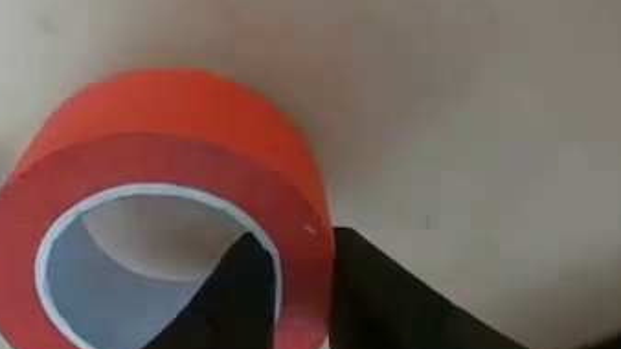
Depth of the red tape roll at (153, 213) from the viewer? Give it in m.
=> About 0.131 metres.
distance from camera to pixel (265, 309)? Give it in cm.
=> About 7.6 centimetres.
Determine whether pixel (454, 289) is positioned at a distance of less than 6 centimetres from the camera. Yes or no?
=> No.
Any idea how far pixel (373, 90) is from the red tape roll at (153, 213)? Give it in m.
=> About 0.056 metres.
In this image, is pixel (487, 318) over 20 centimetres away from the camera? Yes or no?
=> No.
